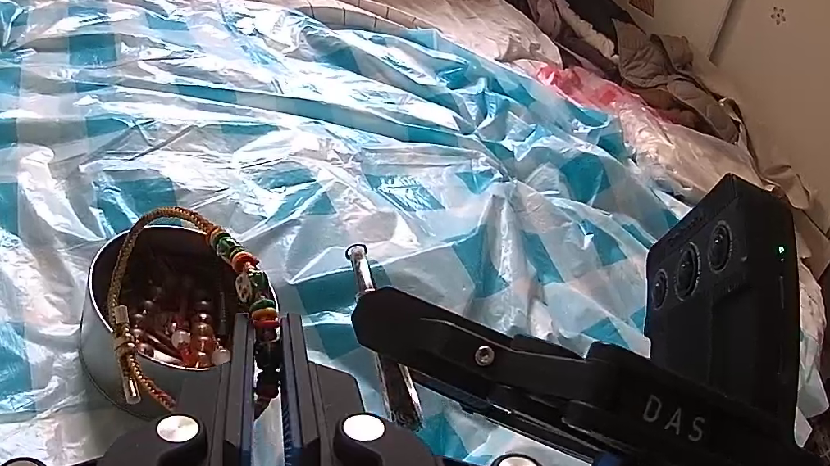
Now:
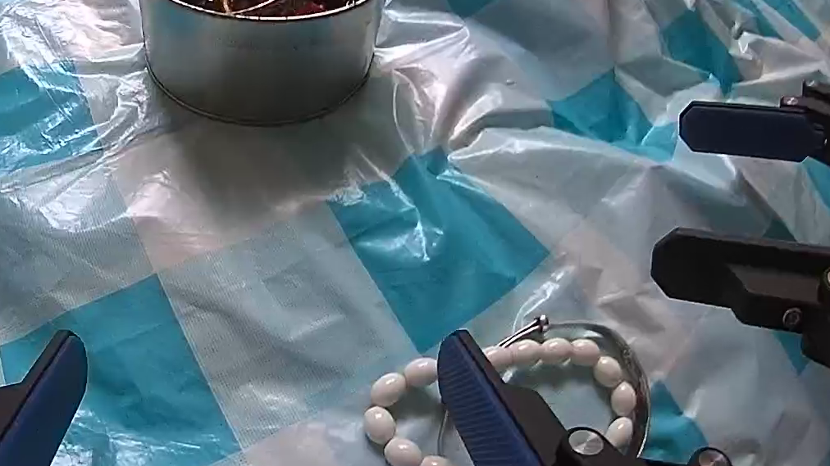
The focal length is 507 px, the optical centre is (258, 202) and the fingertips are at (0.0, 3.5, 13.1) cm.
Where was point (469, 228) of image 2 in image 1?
out of view
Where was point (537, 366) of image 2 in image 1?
out of view
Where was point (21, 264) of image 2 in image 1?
out of view
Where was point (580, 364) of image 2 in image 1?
out of view
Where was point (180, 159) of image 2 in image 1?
[91, 436]
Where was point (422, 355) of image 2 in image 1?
out of view
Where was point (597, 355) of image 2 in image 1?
out of view
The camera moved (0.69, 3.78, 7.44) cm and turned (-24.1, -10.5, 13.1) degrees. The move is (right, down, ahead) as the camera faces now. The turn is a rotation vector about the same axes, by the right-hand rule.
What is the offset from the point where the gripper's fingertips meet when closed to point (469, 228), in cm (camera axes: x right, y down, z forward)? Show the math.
Same point in image 1: out of view, so can't triangulate
Estimated depth ≈ 15.1 cm
Right of the camera ≈ 6.7 cm
Down from the camera ≈ 0.8 cm
Offset = (right, down, depth) - fingertips = (6.7, 0.8, 15.1) - (0.0, 3.5, 13.1) = (6.7, -2.7, 2.0) cm
Between the fingers? no
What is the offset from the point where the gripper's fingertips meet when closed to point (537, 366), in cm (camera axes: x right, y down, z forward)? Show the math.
Same point in image 1: out of view, so can't triangulate
Estimated depth ≈ 12.0 cm
Right of the camera ≈ 7.8 cm
Down from the camera ≈ 4.6 cm
Offset = (right, down, depth) - fingertips = (7.8, 4.6, 12.0) - (0.0, 3.5, 13.1) = (7.8, 1.1, -1.1) cm
Between the fingers? no
